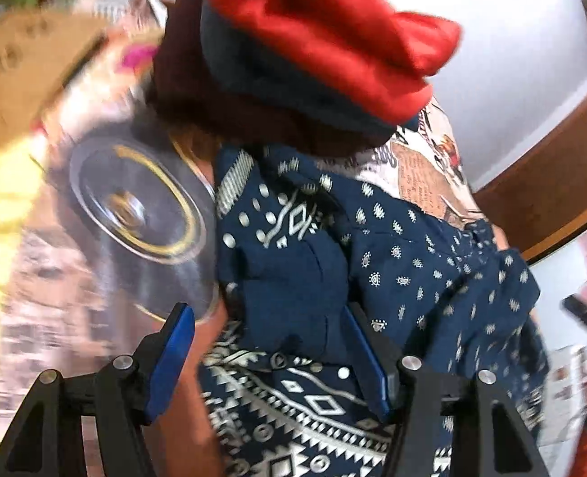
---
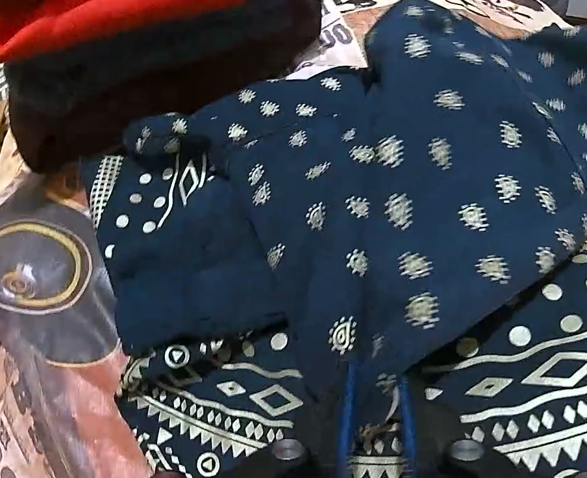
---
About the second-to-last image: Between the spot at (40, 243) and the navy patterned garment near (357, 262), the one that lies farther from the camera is the navy patterned garment near (357, 262).
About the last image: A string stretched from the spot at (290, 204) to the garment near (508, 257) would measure 3.9 inches.
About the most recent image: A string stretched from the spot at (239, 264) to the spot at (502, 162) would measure 4.9 inches.
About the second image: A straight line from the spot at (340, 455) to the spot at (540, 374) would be 3.1 inches long.
